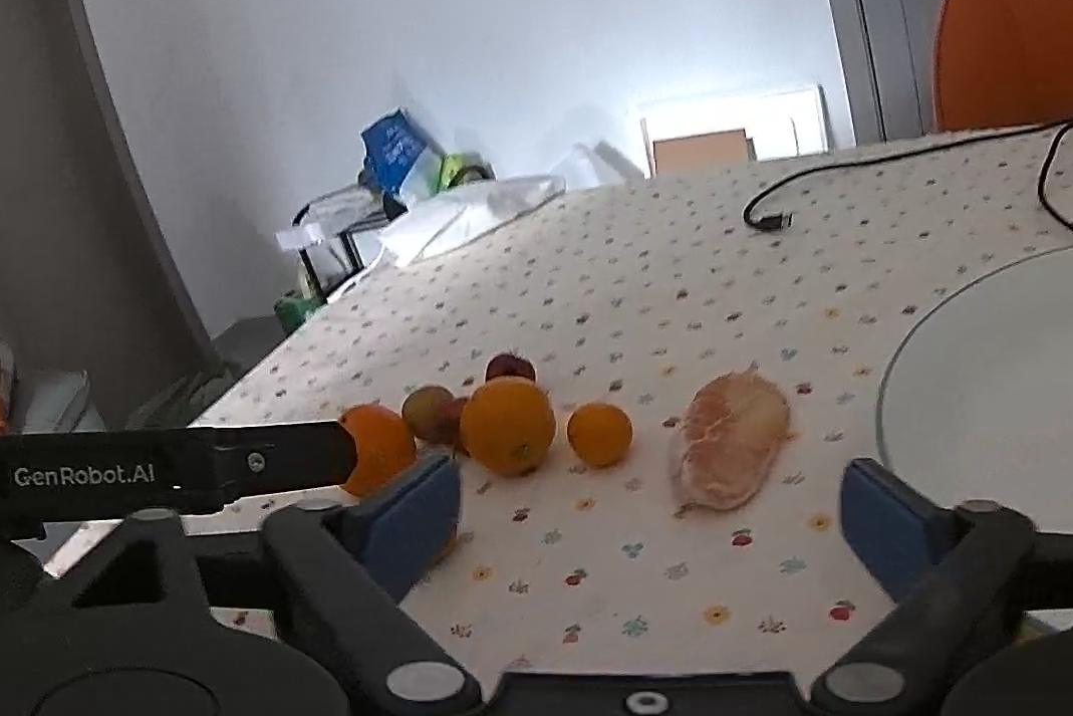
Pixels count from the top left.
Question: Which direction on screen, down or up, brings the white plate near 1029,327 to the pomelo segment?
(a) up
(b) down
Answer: b

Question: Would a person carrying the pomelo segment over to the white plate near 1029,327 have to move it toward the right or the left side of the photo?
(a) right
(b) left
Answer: a

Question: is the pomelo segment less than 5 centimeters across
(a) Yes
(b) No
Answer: a

